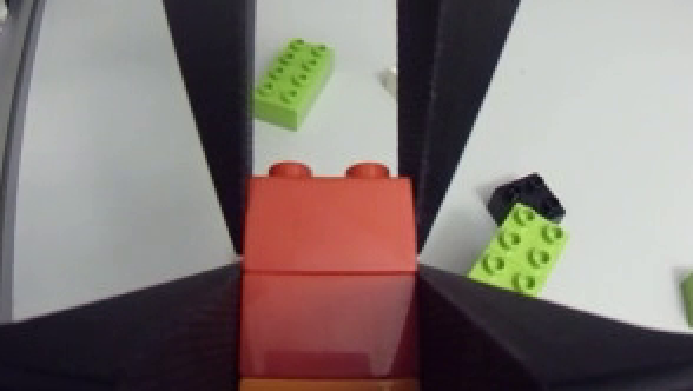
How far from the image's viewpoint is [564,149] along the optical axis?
13.29 inches

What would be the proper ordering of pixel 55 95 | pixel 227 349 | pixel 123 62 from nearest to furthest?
pixel 227 349, pixel 55 95, pixel 123 62

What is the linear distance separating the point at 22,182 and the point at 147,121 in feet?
0.298

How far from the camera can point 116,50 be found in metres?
0.364

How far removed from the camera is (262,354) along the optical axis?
0.308ft

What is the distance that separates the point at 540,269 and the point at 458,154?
0.484 ft

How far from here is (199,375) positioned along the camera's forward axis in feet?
0.229

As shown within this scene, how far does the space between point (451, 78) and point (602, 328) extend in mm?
54

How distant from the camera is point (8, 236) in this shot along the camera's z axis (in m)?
0.255

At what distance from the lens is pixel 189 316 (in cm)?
6.8

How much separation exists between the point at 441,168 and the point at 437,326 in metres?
0.032

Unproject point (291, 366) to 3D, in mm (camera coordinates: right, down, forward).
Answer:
(-10, 31, 94)

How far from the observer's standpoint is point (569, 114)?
14.09 inches

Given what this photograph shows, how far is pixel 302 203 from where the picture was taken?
0.106 meters

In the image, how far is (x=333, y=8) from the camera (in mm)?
412

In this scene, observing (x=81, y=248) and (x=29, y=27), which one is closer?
(x=81, y=248)

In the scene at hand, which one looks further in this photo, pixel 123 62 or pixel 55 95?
pixel 123 62

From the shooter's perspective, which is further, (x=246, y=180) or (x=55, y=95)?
(x=55, y=95)

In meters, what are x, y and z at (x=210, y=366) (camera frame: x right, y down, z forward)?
(-0.020, 0.026, 0.077)

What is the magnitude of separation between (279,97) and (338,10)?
0.433 ft

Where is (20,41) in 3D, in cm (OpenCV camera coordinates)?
(-23.7, -10.6, 32.5)

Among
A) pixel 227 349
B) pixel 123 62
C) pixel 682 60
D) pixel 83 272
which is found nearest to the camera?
pixel 227 349

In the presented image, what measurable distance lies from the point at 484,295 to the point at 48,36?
1.357 ft
